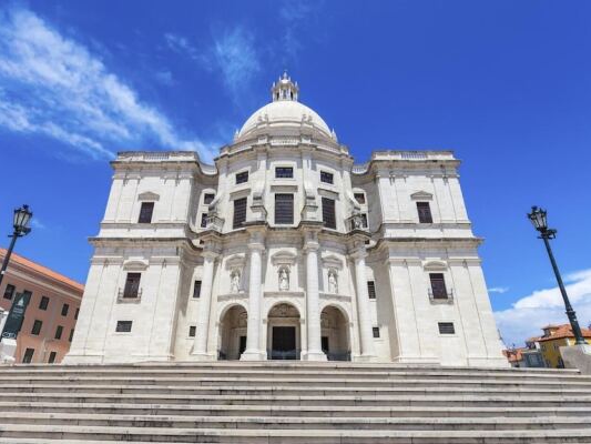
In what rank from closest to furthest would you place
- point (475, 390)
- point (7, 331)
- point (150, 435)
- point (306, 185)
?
point (150, 435) → point (475, 390) → point (7, 331) → point (306, 185)

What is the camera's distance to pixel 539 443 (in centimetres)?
775

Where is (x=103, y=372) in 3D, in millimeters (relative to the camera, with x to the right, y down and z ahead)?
(-6790, 5311, 11853)

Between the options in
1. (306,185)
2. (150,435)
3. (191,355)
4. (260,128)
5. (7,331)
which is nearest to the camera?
(150,435)

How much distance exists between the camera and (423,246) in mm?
25309

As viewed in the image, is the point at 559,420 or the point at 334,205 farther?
the point at 334,205

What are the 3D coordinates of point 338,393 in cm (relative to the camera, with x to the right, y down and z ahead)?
(125, 499, 1002)

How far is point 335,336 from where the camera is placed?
24125 millimetres

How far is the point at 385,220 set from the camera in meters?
26.6

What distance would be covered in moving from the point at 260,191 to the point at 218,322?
31.6ft

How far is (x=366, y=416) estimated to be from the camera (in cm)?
876

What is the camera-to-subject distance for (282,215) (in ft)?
83.4

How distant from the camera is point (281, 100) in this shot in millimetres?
40054

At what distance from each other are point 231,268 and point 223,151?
36.2 feet

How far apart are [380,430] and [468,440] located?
187cm

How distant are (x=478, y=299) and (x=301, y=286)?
483 inches

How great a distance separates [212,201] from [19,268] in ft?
61.7

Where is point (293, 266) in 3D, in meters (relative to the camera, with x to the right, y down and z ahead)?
(-0.17, 3.04, 23.20)

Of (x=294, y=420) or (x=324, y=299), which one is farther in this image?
(x=324, y=299)

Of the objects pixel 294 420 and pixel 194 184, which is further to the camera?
pixel 194 184

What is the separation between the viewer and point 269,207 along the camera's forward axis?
83.3 feet

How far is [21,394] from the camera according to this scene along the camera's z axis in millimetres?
9871

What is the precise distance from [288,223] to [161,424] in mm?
17856
